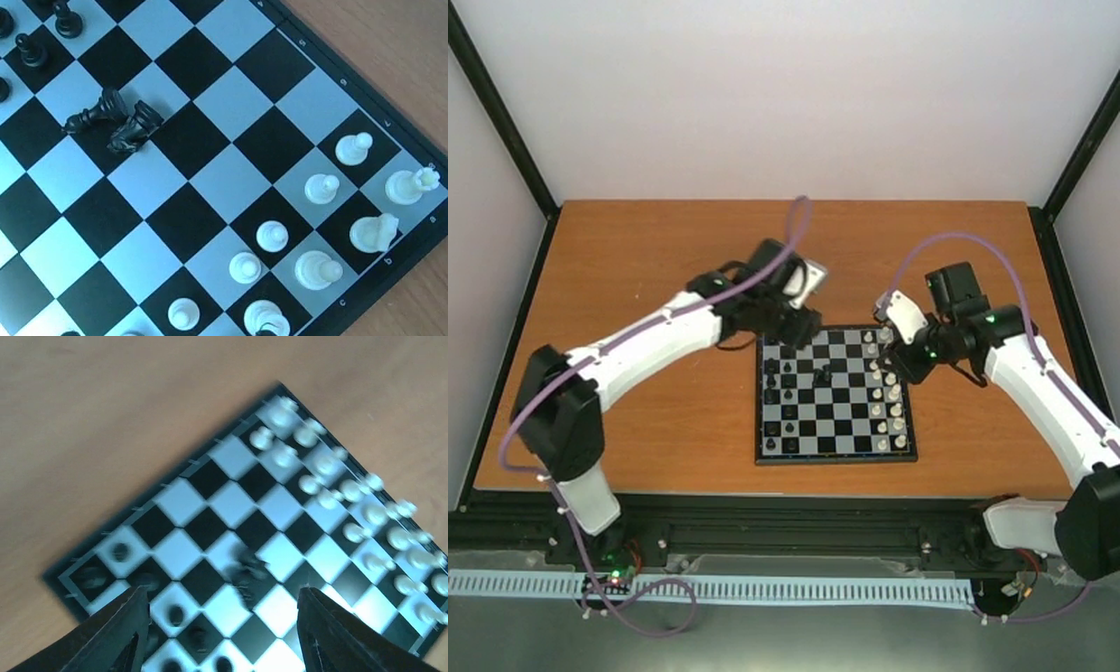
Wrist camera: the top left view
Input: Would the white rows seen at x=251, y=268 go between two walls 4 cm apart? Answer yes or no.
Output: yes
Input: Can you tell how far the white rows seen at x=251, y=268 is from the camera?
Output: roughly 221 mm
